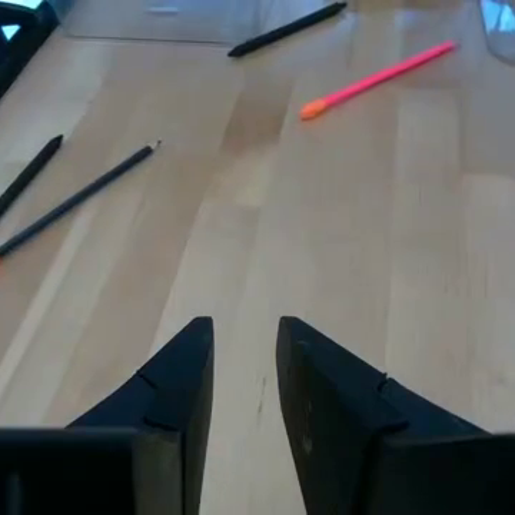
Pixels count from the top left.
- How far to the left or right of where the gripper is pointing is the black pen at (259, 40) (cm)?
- right 4.4 centimetres
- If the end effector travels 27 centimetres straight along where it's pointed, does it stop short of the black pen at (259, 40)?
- yes
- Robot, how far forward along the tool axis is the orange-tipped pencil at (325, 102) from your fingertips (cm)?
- approx. 32.8 centimetres
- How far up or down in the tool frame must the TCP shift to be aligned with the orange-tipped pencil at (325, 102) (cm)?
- up 4.9 centimetres
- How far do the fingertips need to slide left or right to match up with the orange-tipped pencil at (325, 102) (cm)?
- right 9.4 centimetres
